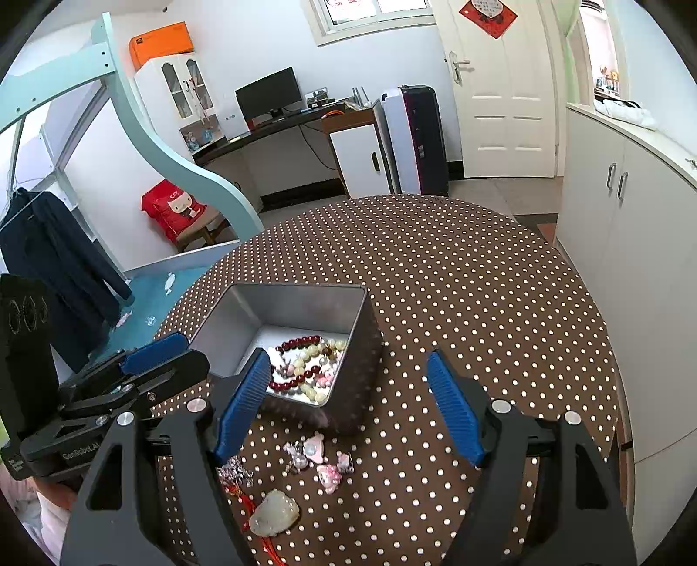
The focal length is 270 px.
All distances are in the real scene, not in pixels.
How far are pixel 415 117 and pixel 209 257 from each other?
53.10 inches

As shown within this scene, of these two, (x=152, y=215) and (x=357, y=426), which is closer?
(x=357, y=426)

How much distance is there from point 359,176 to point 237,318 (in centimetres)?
146.7

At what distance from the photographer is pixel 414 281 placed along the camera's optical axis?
0.278m

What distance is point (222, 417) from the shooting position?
0.070 meters

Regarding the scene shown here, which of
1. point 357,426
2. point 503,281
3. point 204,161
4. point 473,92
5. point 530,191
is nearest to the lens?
point 357,426

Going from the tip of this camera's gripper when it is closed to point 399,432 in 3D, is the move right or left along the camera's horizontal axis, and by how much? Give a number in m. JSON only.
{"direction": "right", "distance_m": 0.036}

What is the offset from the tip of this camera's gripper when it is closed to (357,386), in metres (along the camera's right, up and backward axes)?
(0.005, -0.034, -0.045)

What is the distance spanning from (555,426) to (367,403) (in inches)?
6.07

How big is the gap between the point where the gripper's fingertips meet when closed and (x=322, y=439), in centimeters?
9.7

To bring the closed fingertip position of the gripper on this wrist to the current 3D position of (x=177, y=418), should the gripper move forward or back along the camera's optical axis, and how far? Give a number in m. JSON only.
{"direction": "back", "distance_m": 0.066}

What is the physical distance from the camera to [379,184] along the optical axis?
1.562 m

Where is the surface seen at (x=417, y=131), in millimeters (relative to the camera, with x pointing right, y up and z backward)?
(416, 921, -1399)

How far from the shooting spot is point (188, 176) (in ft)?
2.324

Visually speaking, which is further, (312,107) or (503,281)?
(312,107)

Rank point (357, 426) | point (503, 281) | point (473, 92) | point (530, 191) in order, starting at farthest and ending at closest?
point (530, 191)
point (473, 92)
point (503, 281)
point (357, 426)

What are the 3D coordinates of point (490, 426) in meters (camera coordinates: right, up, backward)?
(0.044, -0.044, -0.066)

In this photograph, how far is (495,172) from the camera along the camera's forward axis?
69.70 inches

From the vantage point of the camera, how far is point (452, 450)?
150mm

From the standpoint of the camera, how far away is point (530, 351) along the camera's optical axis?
0.181 meters

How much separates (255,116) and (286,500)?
2.305 m

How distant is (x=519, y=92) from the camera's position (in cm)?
125.7

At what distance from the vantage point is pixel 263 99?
164.9 cm

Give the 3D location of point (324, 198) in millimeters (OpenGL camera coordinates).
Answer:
(-205, 747, -2275)

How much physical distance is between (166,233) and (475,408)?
1.988 meters

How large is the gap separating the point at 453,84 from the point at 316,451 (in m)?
2.082

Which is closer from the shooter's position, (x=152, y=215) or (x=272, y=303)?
(x=272, y=303)
